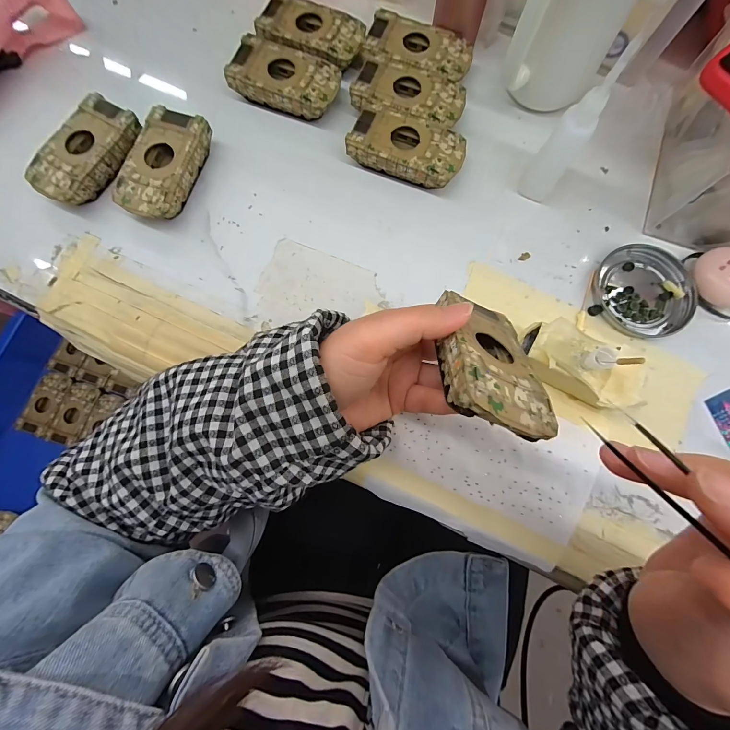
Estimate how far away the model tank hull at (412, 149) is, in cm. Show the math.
Opposite edges: (352, 128), (461, 167)
True size: about 10.1 cm
Size in the image = sqrt((461 - 352)^2 + (167 - 128)^2) = 116 px
Focal length: about 330 px
Distance from the camera = focal length * true size / size in the image = 330 * 10.1 / 116 = 28.7 cm
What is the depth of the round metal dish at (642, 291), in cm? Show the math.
Opposite edges: (590, 293), (697, 293)
True size: about 8.9 cm
Size in the image = 697 - 590 = 107 px
Distance from the camera = focal length * true size / size in the image = 330 * 8.9 / 107 = 27.4 cm
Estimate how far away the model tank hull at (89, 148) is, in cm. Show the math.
Opposite edges: (123, 108), (47, 197)
True size: about 10.1 cm
Size in the image = sqrt((123 - 47)^2 + (197 - 108)^2) = 117 px
Distance from the camera = focal length * true size / size in the image = 330 * 10.1 / 117 = 28.5 cm
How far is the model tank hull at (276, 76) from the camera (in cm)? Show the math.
Opposite edges: (230, 60), (335, 97)
True size: about 10.1 cm
Size in the image = sqrt((335 - 230)^2 + (97 - 60)^2) = 111 px
Distance from the camera = focal length * true size / size in the image = 330 * 10.1 / 111 = 30.0 cm
